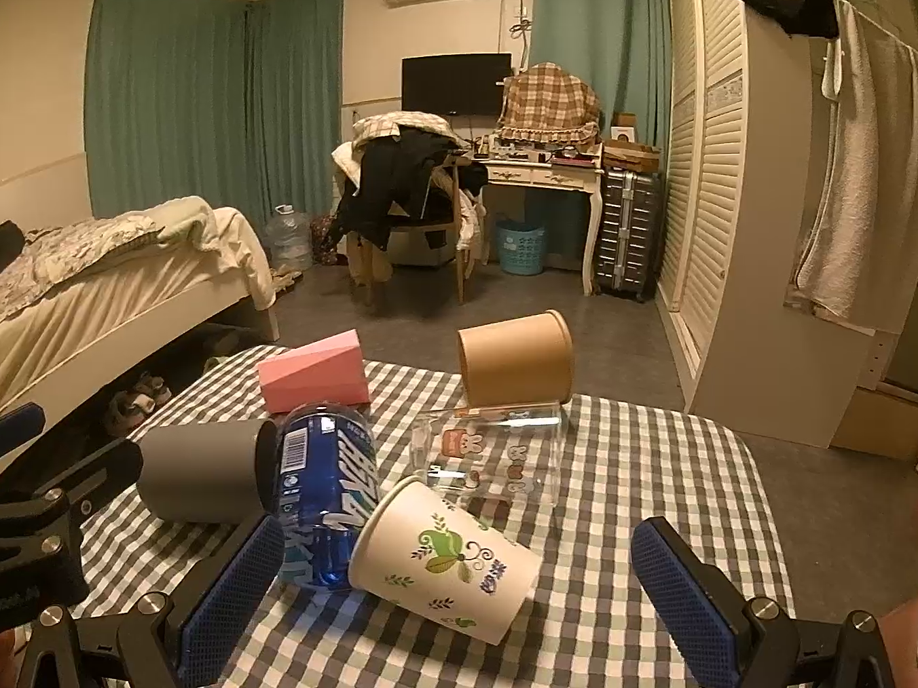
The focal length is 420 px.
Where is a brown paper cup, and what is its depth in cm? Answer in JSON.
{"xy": [514, 360], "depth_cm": 33.7}
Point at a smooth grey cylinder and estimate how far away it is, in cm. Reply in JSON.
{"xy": [212, 473], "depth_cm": 22.4}
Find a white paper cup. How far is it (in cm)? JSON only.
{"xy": [424, 553], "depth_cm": 18.2}
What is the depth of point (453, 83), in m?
2.130
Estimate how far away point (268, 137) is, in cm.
278.0
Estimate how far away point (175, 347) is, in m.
1.514
